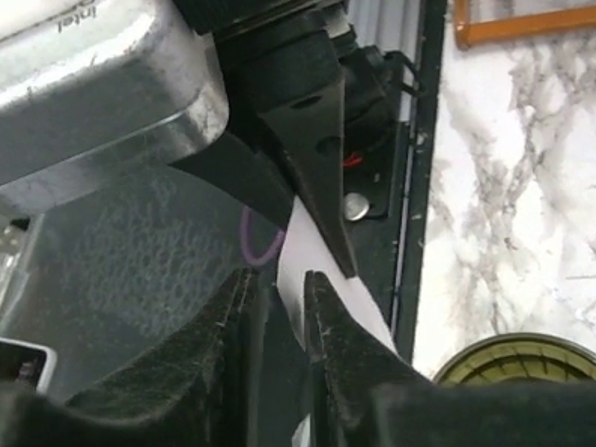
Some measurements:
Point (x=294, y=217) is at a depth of 19.0cm.
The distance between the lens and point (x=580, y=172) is 52.1cm.
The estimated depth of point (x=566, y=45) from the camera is 57.5cm.
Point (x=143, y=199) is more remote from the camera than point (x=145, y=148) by 63.7cm.
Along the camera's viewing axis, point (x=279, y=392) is 55.6cm out.
